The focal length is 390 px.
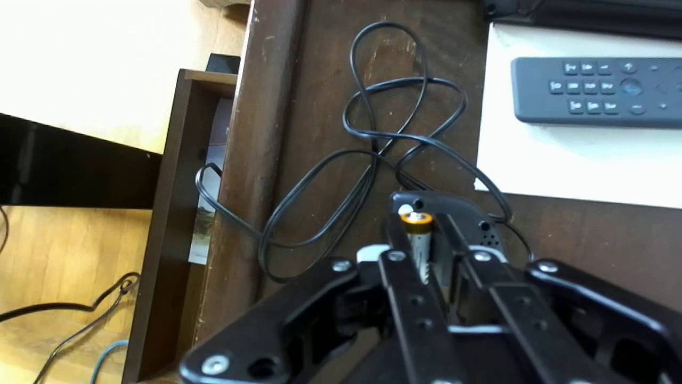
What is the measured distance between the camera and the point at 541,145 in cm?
25.5

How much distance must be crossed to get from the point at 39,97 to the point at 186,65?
44.8 cm

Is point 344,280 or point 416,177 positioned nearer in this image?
point 344,280

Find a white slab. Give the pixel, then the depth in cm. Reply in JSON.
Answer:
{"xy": [581, 160], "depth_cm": 25.1}

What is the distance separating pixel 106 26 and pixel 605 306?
1297 mm

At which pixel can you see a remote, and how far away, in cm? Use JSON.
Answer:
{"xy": [592, 91], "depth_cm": 22.6}

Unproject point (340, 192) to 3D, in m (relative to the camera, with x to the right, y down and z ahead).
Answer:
(-0.002, -0.001, 0.280)

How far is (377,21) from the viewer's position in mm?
283

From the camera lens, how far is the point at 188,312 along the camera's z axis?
0.51 m

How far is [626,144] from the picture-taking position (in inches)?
9.72

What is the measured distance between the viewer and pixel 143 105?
1.04 m

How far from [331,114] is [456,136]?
0.09 metres

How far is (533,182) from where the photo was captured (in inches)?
10.07

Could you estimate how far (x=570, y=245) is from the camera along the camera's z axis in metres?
0.26

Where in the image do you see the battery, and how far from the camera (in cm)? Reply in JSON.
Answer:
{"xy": [419, 232], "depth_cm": 16.1}

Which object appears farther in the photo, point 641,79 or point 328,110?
point 328,110

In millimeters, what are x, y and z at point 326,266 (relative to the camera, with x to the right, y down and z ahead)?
(-5, 22, 119)

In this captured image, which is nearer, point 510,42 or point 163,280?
point 510,42

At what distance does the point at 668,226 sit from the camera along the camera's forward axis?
0.25m

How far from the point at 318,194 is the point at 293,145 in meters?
0.04

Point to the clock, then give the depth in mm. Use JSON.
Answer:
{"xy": [453, 206], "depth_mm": 231}
